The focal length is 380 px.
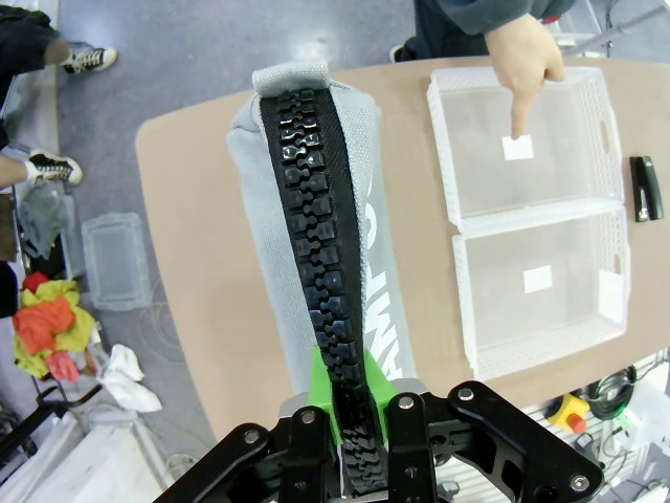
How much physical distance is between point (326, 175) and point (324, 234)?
0.72 inches

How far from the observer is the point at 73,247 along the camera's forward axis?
4.361 feet

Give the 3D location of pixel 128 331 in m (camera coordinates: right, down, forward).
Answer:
(-0.912, 0.326, 1.471)

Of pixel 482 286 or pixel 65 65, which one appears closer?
pixel 482 286

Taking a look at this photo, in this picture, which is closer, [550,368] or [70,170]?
[550,368]

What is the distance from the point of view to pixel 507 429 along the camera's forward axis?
8.8cm

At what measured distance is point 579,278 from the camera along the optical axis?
1.796 ft

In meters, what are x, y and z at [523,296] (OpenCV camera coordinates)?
(0.295, 0.061, 0.550)

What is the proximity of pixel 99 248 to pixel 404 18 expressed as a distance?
1.543 meters

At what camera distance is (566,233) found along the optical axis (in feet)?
1.754

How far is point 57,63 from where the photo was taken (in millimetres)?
1059

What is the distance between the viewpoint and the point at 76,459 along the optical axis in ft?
3.884

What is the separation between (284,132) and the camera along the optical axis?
0.120 m

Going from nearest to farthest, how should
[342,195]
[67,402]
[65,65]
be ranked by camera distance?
[342,195] → [65,65] → [67,402]

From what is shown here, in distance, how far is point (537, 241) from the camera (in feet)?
1.758

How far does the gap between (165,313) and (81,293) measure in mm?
437

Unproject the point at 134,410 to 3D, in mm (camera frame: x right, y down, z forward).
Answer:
(-959, 725, 1526)

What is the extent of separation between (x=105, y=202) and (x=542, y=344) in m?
1.567

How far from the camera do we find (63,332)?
48.93 inches

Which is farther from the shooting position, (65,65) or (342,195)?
(65,65)

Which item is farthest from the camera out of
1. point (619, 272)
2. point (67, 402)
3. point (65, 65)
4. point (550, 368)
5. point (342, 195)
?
point (67, 402)

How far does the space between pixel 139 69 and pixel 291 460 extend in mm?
1645

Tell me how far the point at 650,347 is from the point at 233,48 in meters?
1.596
